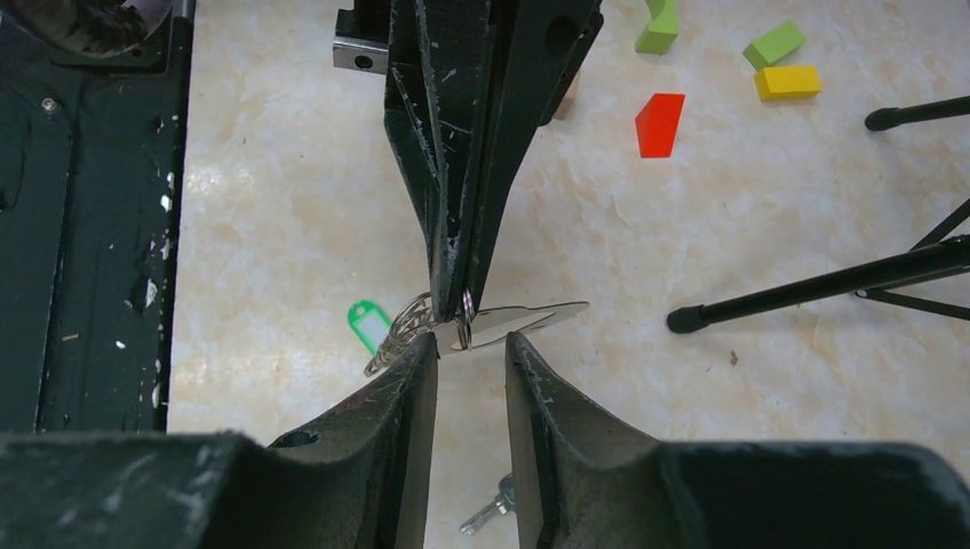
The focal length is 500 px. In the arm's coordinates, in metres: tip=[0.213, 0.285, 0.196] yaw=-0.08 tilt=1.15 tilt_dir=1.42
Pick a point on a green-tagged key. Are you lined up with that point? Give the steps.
Green-tagged key: pixel (368, 320)
Where the gripper would land if lowered vertically: (431, 383)
Gap right in the picture ≈ -0.043 m
Gap up in the picture ≈ 0.041 m
Picture right, in the arm's axes = (cos(yaw), sin(yaw)) = (cos(-0.08), sin(-0.08)) = (0.997, -0.080)
Picture up, in the arm's axes = (-sin(yaw), cos(yaw)) = (0.080, 0.997)
Move = gap right · picture right + gap up · picture up = -0.043 · (0.997, -0.080) + 0.041 · (0.080, 0.997) = (-0.040, 0.044) m
Goal = tip + move = (0.213, 0.285) + (-0.040, 0.044) = (0.173, 0.329) m
Distance to move = √((-0.040)² + 0.044²) = 0.059 m
Lined up (within 0.02 m)? 0.059 ≥ 0.02, so no
